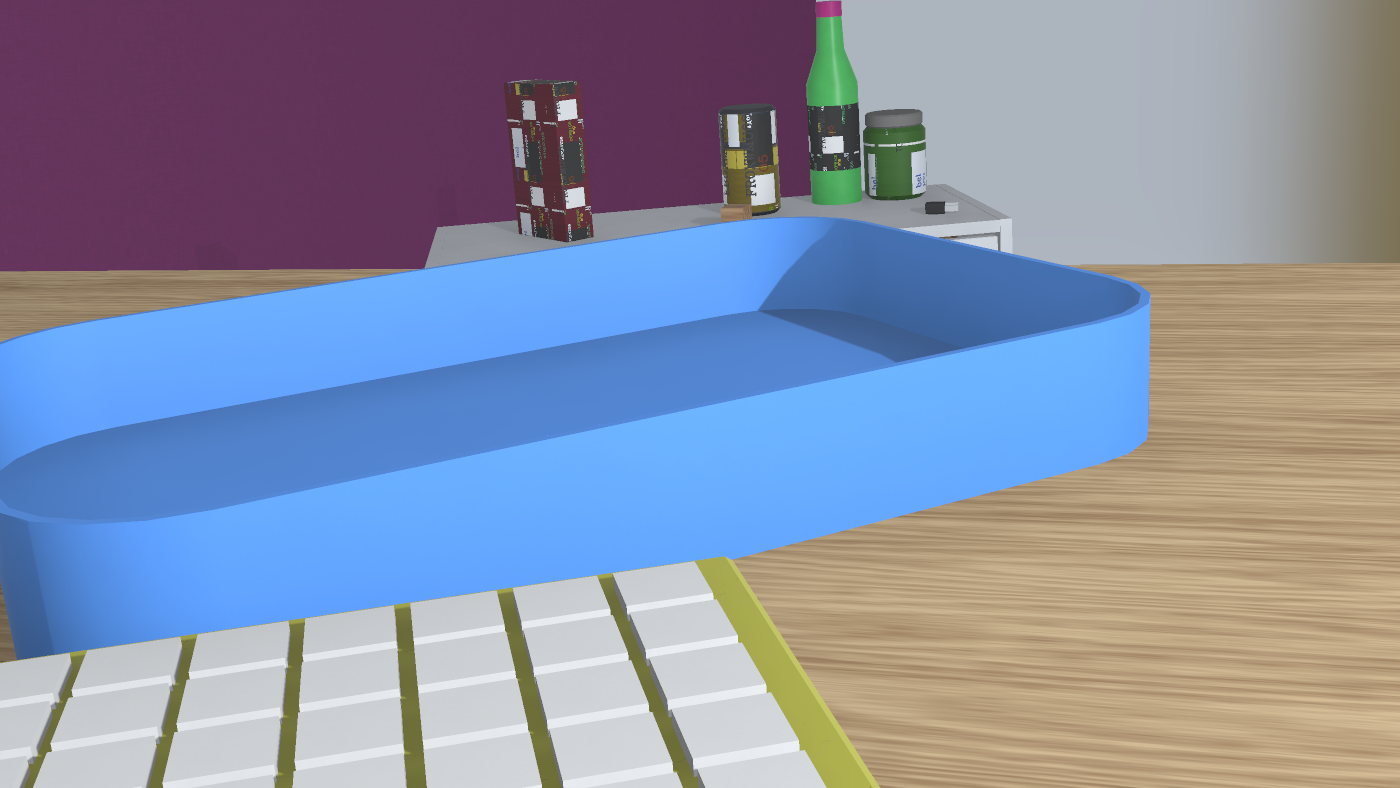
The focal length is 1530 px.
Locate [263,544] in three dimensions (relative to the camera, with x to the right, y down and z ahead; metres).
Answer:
(-0.082, 0.028, 0.289)

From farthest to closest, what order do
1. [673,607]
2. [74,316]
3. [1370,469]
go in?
1. [74,316]
2. [1370,469]
3. [673,607]

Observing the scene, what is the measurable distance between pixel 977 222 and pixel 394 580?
139.2cm

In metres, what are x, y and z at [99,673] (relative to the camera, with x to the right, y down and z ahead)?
(-0.103, 0.048, 0.263)

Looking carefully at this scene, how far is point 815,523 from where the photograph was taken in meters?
0.345

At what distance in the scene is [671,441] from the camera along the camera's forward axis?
12.75 inches

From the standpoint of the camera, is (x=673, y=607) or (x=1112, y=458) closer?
(x=673, y=607)

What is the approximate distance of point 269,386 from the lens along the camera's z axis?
0.482 m

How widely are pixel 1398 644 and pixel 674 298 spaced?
1.003 feet

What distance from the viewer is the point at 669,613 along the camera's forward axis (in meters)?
0.271

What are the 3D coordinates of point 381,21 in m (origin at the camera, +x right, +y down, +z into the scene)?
(-0.823, -0.963, 3.955)

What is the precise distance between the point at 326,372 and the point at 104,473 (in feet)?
0.286

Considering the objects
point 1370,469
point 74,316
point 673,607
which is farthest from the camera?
point 74,316

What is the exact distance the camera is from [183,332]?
466 millimetres

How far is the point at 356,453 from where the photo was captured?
0.421m

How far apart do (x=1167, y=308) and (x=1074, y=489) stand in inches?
7.32

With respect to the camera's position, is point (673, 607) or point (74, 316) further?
point (74, 316)

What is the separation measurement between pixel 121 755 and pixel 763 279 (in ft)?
1.145

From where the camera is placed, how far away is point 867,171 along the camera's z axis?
5.926 feet

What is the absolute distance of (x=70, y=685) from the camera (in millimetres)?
266

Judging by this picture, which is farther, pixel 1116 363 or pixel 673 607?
pixel 1116 363

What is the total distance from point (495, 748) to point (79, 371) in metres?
0.279

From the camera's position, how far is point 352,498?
0.295m
